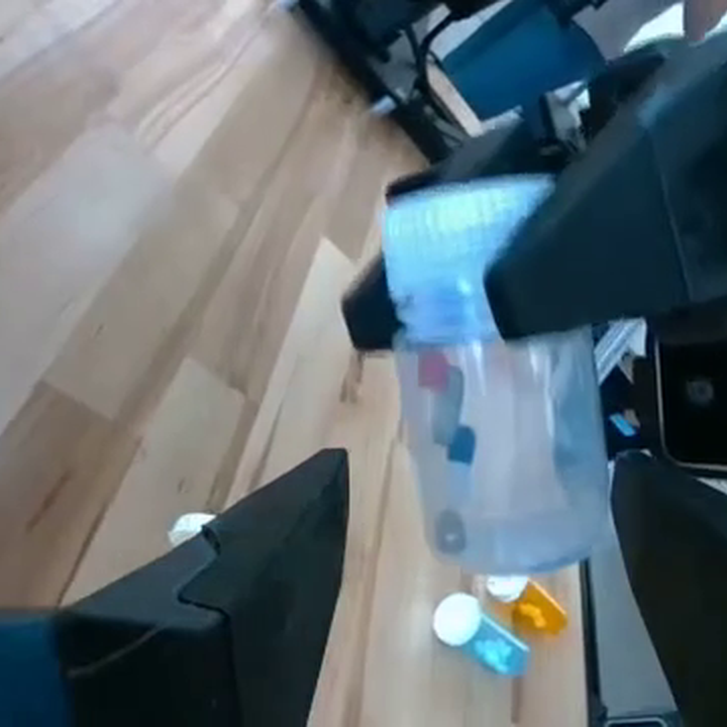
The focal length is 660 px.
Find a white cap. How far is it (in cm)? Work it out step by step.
Pixel: (459, 614)
Edge pixels: (438, 638), (475, 601)
Apparent size = √((475 − 438)² + (638 − 601)²) = 52 px
True size ≈ 2.8 cm
Depth = focal length × true size / apparent size = 660 × 2.8 / 52 = 35.5 cm
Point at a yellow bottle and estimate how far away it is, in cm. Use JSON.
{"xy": [540, 614], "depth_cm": 42.6}
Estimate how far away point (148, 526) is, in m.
0.25
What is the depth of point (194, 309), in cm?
30.4
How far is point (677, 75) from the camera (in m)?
0.11
